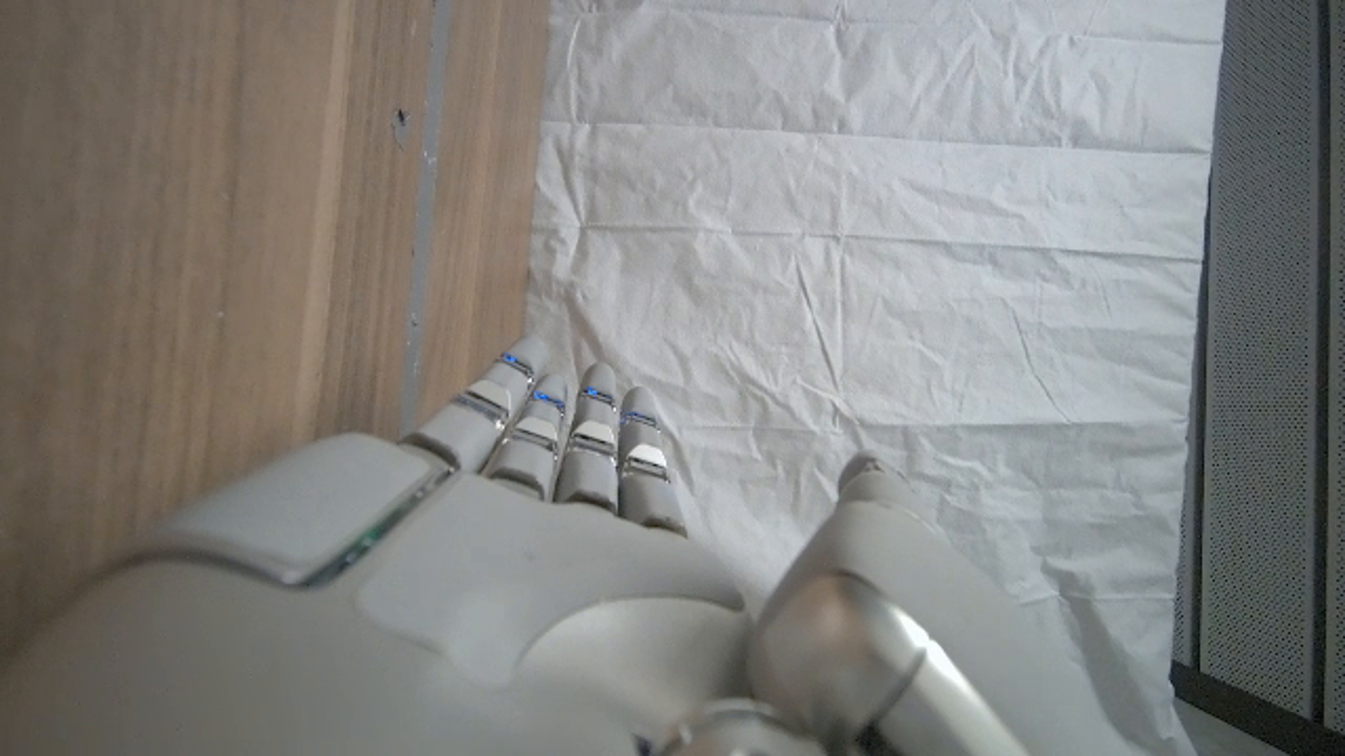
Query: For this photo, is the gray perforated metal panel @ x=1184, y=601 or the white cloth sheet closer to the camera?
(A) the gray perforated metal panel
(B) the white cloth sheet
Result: B
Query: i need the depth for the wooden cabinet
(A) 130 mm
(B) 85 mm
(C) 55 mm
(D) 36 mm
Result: A
